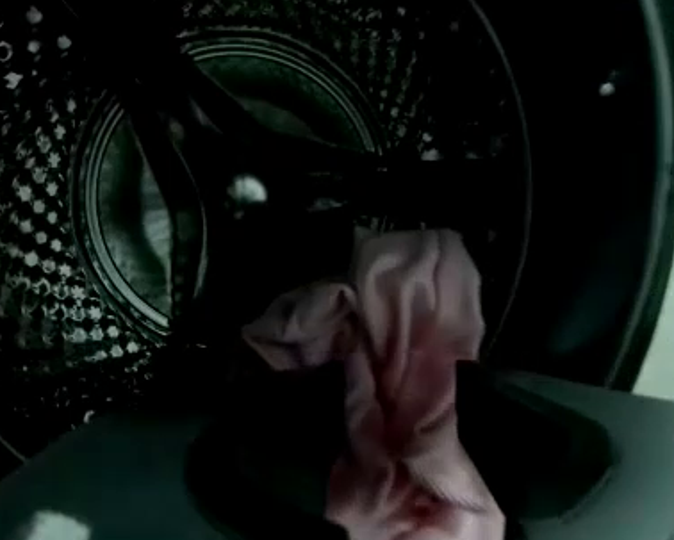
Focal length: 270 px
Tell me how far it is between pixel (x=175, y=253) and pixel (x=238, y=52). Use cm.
32.6 centimetres
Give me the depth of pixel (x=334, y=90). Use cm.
41.0 centimetres
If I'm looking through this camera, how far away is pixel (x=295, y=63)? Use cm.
38.0 centimetres
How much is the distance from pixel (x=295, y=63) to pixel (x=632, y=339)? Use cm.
54.9 centimetres
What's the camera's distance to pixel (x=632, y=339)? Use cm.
10.8 centimetres
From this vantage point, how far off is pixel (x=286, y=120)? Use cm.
40.7 centimetres
